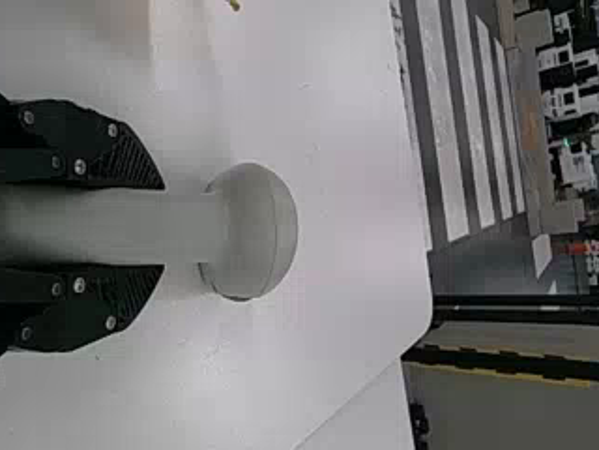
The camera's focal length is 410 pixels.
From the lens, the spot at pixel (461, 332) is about 8 feet away.
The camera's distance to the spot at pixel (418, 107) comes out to 9 feet.
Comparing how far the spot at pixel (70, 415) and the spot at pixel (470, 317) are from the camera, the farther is the spot at pixel (470, 317).
